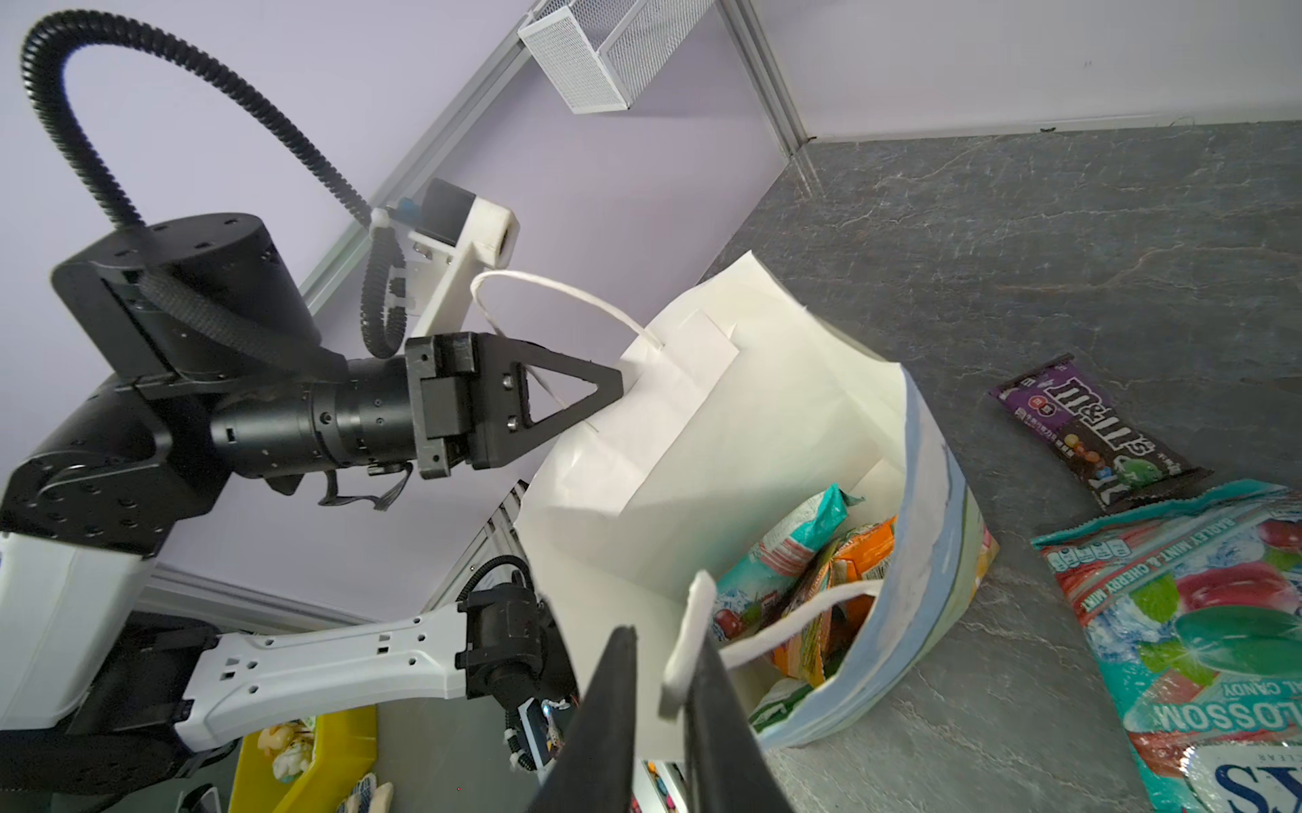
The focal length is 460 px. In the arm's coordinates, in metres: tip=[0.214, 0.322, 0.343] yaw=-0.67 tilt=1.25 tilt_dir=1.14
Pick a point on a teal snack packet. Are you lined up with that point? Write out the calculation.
Teal snack packet: at (753, 588)
Spot straight below the gripper: (952, 769)
Gap right in the picture ≈ -0.077 m
Gap up in the picture ≈ 0.094 m
Picture right, in the arm's axes = (cos(yaw), sin(yaw)) = (cos(-0.67), sin(-0.67)) = (0.784, -0.621)
Picture up, in the arm's axes = (-sin(yaw), cos(yaw)) = (0.621, 0.784)
Move = gap right · picture right + gap up · picture up = -0.077 · (0.784, -0.621) + 0.094 · (0.621, 0.784) = (-0.002, 0.122) m
New position = tip + move = (0.214, 0.322) + (-0.002, 0.122) = (0.212, 0.444) m
Length of the move = √((-0.002)² + 0.122²) = 0.122 m
Lined up (within 0.02 m)? 0.122 ≥ 0.02, so no
